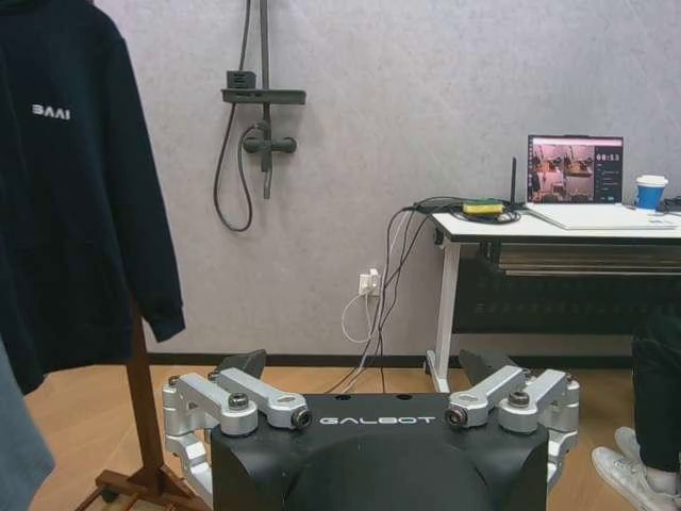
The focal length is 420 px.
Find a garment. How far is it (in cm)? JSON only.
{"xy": [658, 340], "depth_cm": 110.2}
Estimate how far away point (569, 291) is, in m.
1.53
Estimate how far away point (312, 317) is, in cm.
176.4
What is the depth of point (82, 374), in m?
1.73
